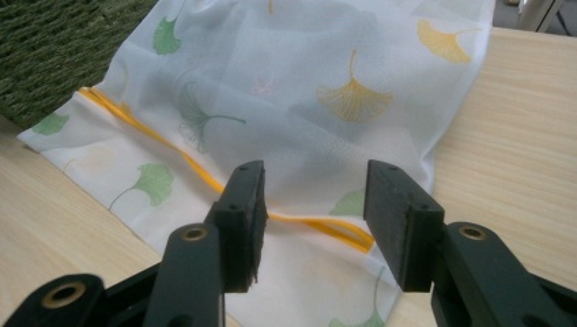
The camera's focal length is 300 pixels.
The estimated depth of the zipper @ (204, 175) from the camera is 238 millimetres.
Comparing the spot at pixel (76, 63) with the spot at pixel (138, 82), the object at greater depth is the spot at pixel (76, 63).
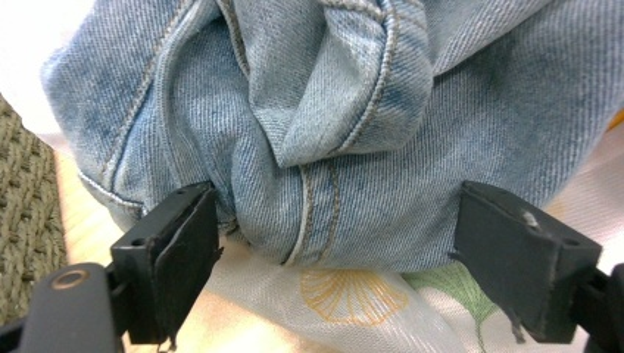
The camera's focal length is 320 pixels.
The estimated depth of the denim garment @ (346, 125) from the camera is 71 millimetres.
Comparing the spot at pixel (348, 187) with the spot at pixel (331, 296), the object at greater depth is the spot at pixel (331, 296).
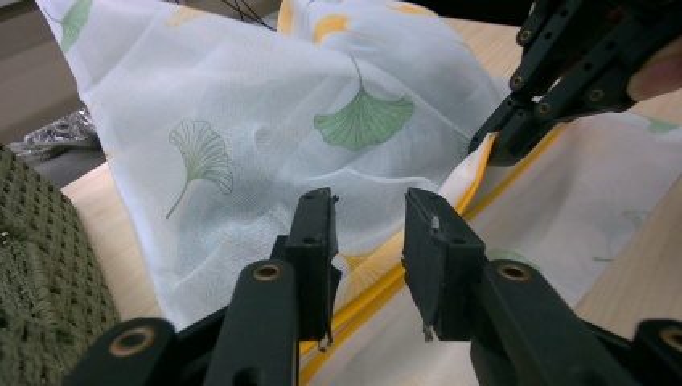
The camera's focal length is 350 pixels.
The estimated depth of the bag @ (266, 121) from the camera is 191 millimetres.
Comparing the spot at pixel (425, 295) with the spot at pixel (499, 119), the object at greater depth is the spot at pixel (499, 119).
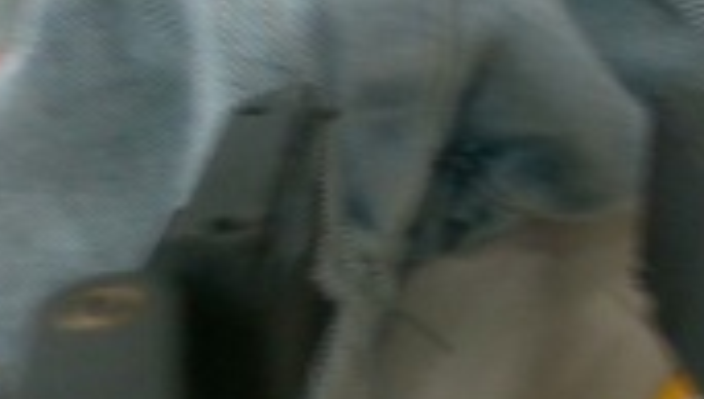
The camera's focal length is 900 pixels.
The estimated depth of the spot at pixel (644, 347) from the camera is 169 millimetres.
Comparing the spot at pixel (516, 88) with the spot at pixel (273, 294), the object at greater depth is the spot at pixel (516, 88).
